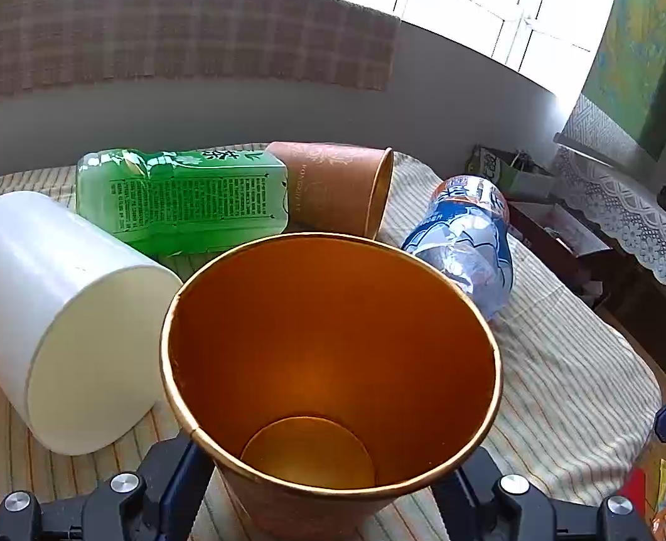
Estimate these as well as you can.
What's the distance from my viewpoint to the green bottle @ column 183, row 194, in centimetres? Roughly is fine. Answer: 19 cm
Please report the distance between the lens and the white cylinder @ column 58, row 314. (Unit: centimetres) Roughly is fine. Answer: 8 cm
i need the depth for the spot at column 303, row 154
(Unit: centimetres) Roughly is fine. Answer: 25 cm
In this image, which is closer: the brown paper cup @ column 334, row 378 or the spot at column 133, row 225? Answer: the brown paper cup @ column 334, row 378
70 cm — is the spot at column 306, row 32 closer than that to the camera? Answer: yes
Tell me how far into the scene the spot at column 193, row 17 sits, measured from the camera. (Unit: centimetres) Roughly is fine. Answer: 35 cm
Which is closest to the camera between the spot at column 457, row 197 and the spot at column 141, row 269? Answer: the spot at column 141, row 269
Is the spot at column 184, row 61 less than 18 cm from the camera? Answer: no
